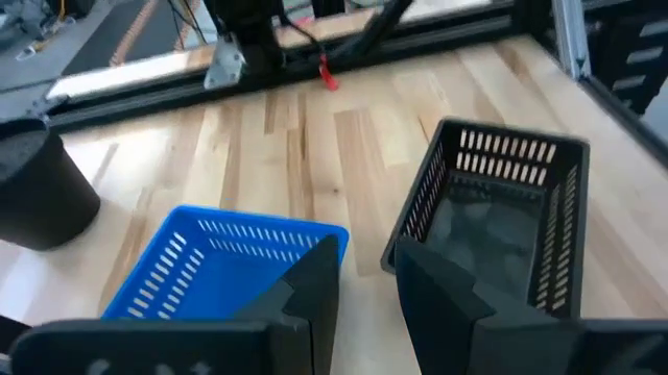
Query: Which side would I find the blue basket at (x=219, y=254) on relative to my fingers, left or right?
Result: left
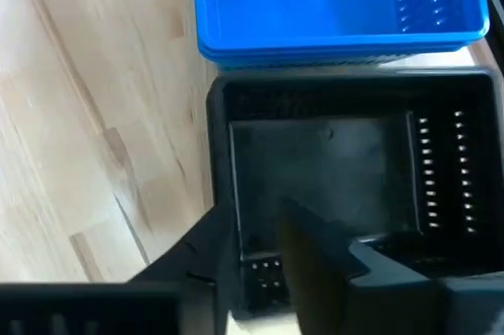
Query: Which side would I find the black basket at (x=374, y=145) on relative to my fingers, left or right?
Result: right
